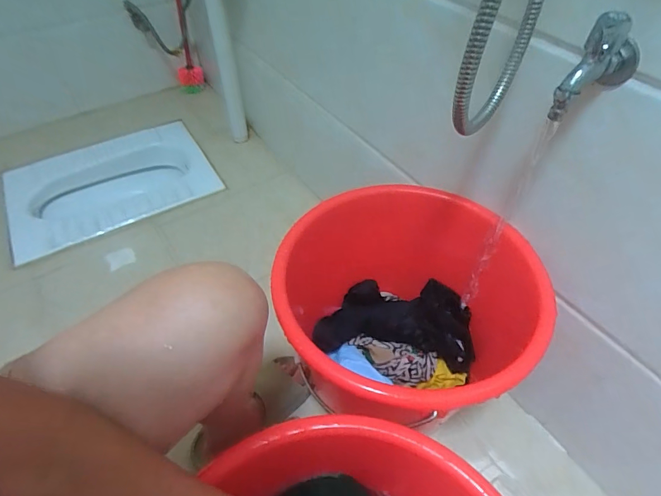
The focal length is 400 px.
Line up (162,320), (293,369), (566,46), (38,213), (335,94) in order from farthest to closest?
(38,213)
(335,94)
(293,369)
(566,46)
(162,320)

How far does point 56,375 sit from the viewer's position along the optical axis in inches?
12.85

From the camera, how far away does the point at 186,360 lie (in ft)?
1.115

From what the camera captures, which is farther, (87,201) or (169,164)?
(169,164)

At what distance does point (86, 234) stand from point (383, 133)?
843 millimetres

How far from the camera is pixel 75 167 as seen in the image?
1308mm

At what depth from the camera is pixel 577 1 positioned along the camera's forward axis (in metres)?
0.383

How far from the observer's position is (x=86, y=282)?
1049mm

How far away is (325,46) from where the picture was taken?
91.8 cm

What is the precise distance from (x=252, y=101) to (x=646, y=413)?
1.165 m

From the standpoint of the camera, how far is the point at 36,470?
26.6cm

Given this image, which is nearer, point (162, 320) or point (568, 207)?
point (162, 320)

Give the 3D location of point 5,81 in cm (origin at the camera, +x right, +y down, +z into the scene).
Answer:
(-119.8, -61.2, 148.8)

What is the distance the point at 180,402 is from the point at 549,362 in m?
0.577

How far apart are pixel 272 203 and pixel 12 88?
1193 mm

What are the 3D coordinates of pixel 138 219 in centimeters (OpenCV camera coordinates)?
(-52.9, -7.9, 111.1)

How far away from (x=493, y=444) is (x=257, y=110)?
3.493 feet

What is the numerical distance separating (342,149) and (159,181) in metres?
0.621

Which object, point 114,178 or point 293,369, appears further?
point 114,178

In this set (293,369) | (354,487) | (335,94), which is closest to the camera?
(354,487)

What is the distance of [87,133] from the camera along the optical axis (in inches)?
64.05

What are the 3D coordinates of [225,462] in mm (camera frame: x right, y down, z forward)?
(-103, 211, 397)

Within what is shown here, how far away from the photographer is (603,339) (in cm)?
55.3
